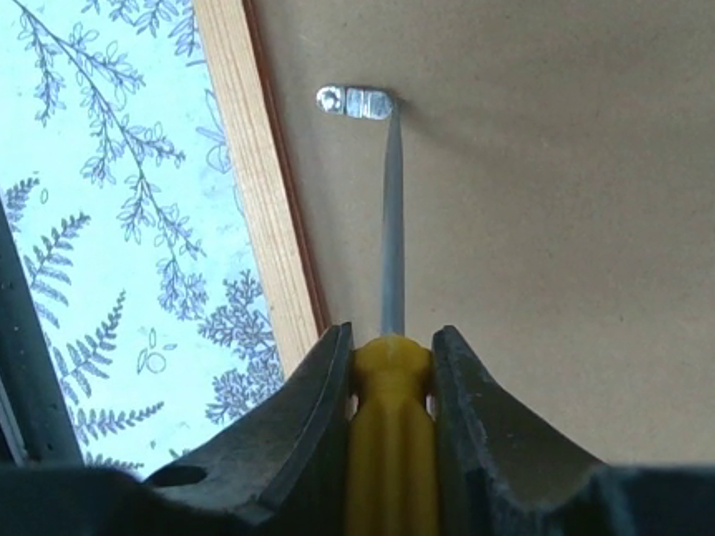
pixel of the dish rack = Can't see any dish rack
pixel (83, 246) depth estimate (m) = 0.247
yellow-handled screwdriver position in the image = (390, 511)
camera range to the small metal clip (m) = 0.212
